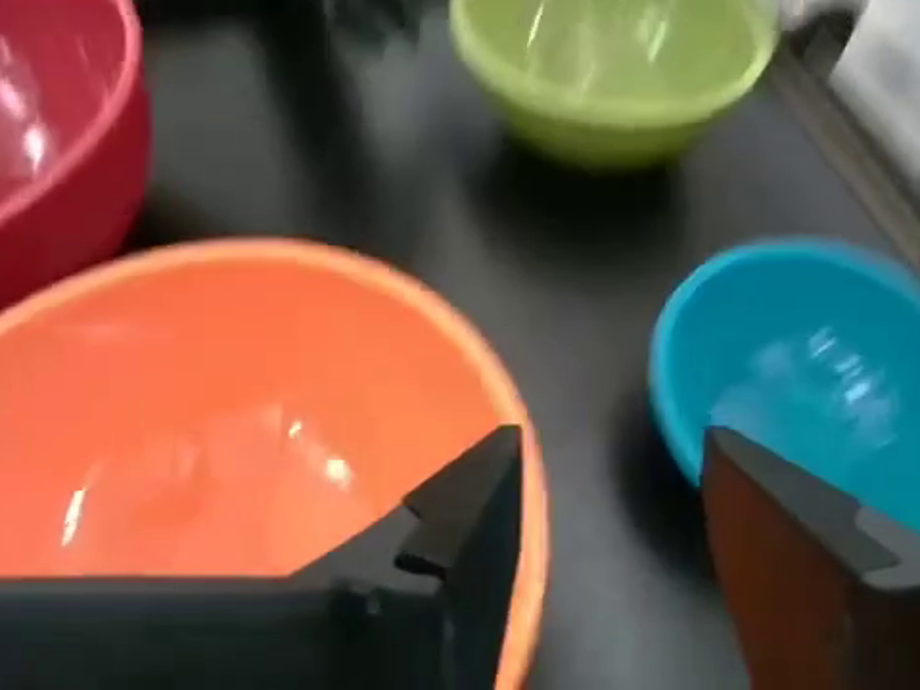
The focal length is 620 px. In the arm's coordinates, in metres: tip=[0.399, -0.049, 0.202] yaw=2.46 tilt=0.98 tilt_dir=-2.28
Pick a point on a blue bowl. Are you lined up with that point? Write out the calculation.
Blue bowl: at (817, 355)
Going straight down, the gripper lands at: (552, 657)
Gap right in the image ≈ 0.150 m
Gap up in the image ≈ 0.151 m
Image right, in the arm's axes = (cos(yaw), sin(yaw)) = (cos(2.46), sin(2.46)) = (-0.777, 0.630)
Image up, in the arm's axes = (-sin(yaw), cos(yaw)) = (-0.630, -0.777)
Move = gap right * image right + gap up * image up = 0.150 * (-0.777, 0.630) + 0.151 * (-0.630, -0.777) = (-0.212, -0.023) m
Goal = tip + move = (0.399, -0.049) + (-0.212, -0.023) = (0.187, -0.072) m
Distance to move = sqrt((-0.212)^2 + (-0.023)^2) = 0.213 m
Lined up (within 0.02 m)? 0.213 >= 0.02, so no
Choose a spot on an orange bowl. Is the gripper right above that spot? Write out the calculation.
Orange bowl: at (200, 411)
Going straight down, the gripper lands at: (552, 657)
Gap right in the image ≈ -0.175 m
Gap up in the image ≈ 0.105 m
Image right, in the arm's axes = (cos(yaw), sin(yaw)) = (cos(2.46), sin(2.46)) = (-0.777, 0.630)
Image up, in the arm's axes = (-sin(yaw), cos(yaw)) = (-0.630, -0.777)
Move = gap right * image right + gap up * image up = -0.175 * (-0.777, 0.630) + 0.105 * (-0.630, -0.777) = (0.070, -0.192) m
Goal = tip + move = (0.399, -0.049) + (0.070, -0.192) = (0.469, -0.241) m
Distance to move = sqrt(0.070^2 + (-0.192)^2) = 0.204 m
Lined up (within 0.02 m)? 0.204 >= 0.02, so no
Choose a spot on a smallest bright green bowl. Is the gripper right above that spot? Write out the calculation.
Smallest bright green bowl: at (612, 75)
Going straight down, the gripper lands at: (552, 657)
Gap right in the image ≈ 0.048 m
Gap up in the image ≈ 0.405 m
Image right, in the arm's axes = (cos(yaw), sin(yaw)) = (cos(2.46), sin(2.46)) = (-0.777, 0.630)
Image up, in the arm's axes = (-sin(yaw), cos(yaw)) = (-0.630, -0.777)
Move = gap right * image right + gap up * image up = 0.048 * (-0.777, 0.630) + 0.405 * (-0.630, -0.777) = (-0.292, -0.284) m
Goal = tip + move = (0.399, -0.049) + (-0.292, -0.284) = (0.107, -0.333) m
Distance to move = sqrt((-0.292)^2 + (-0.284)^2) = 0.407 m
Lined up (within 0.02 m)? 0.407 >= 0.02, so no
